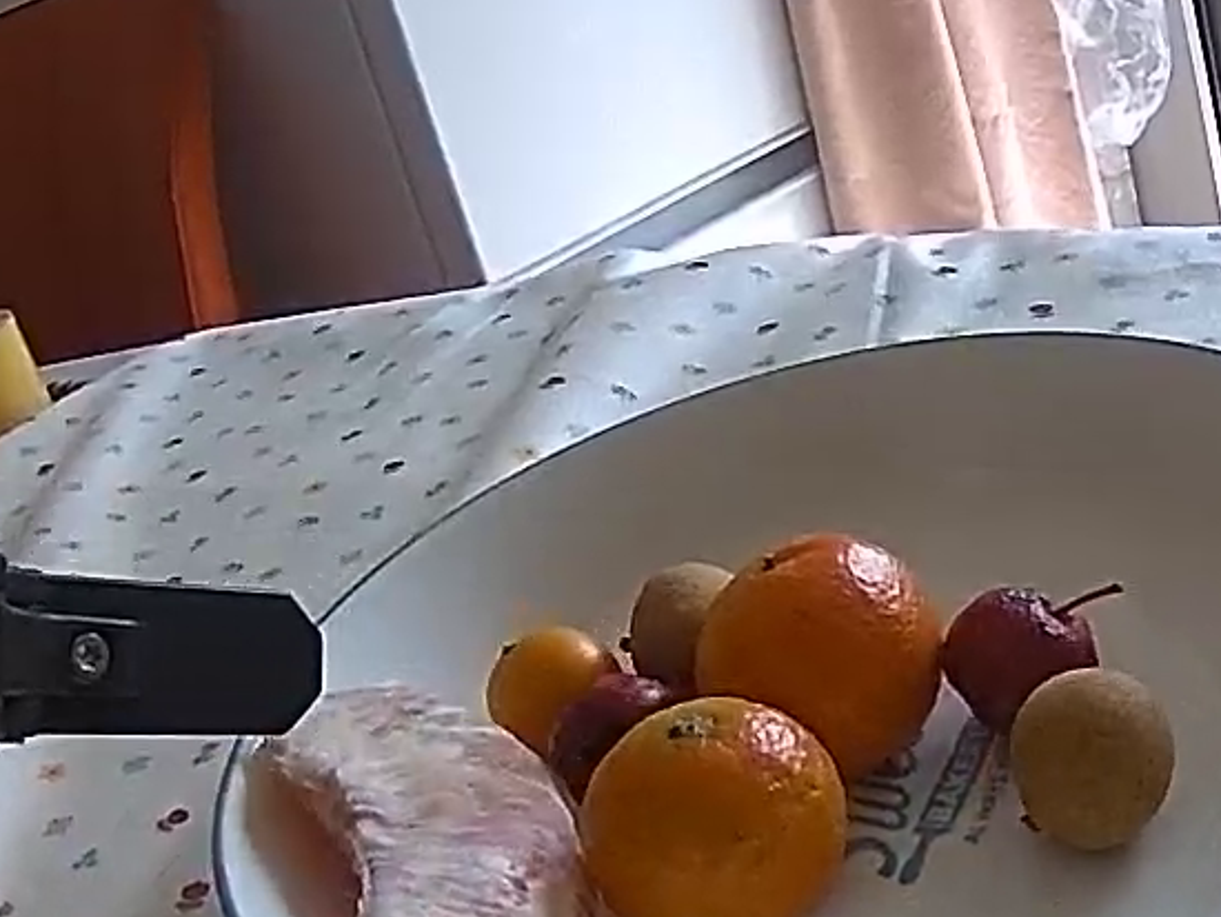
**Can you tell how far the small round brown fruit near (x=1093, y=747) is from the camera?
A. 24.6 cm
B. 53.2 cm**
A. 24.6 cm

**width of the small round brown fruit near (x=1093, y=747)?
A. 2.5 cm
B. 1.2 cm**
A. 2.5 cm

